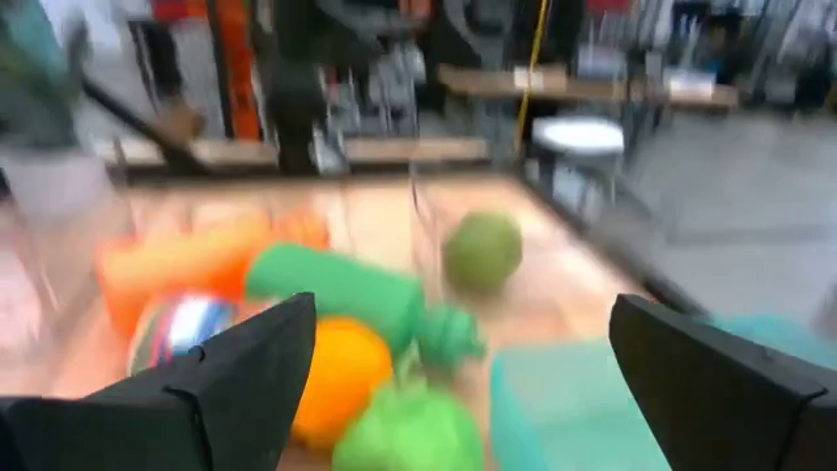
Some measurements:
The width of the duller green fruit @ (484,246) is 2.9 inches.
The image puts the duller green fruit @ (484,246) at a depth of 15.0 inches.
